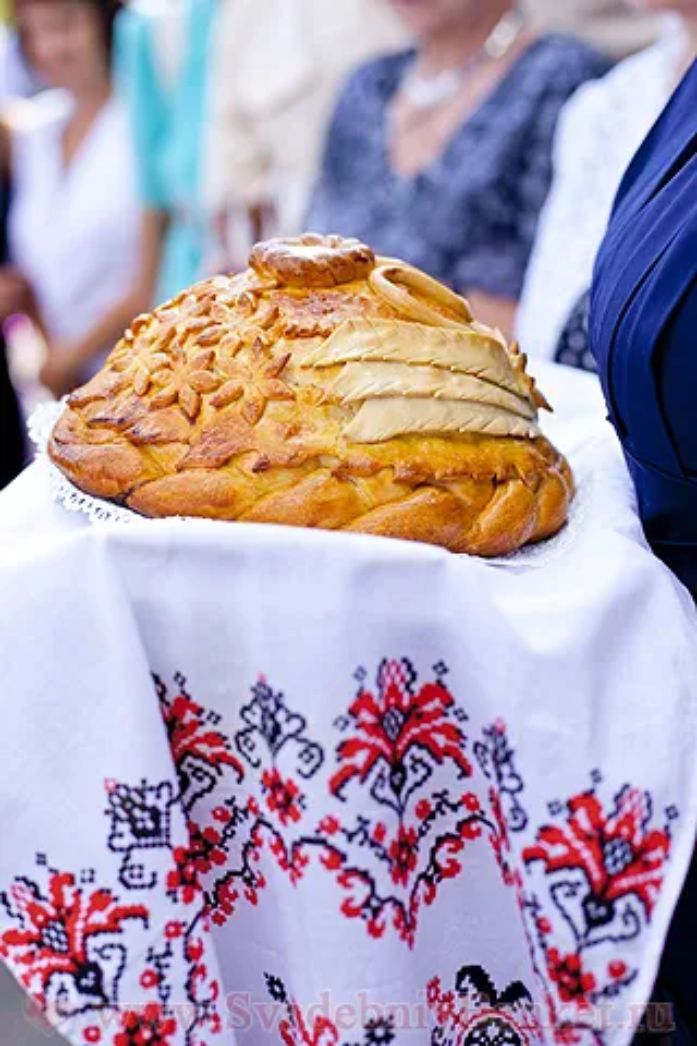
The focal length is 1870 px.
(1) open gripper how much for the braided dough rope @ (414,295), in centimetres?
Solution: About 2.7 centimetres.
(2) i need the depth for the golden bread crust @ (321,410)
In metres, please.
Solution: About 1.124 metres.
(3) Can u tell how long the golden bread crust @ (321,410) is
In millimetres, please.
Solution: About 296 millimetres.
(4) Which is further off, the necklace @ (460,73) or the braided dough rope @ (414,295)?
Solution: The necklace.
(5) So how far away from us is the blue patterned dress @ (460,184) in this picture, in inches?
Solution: About 71.5 inches.
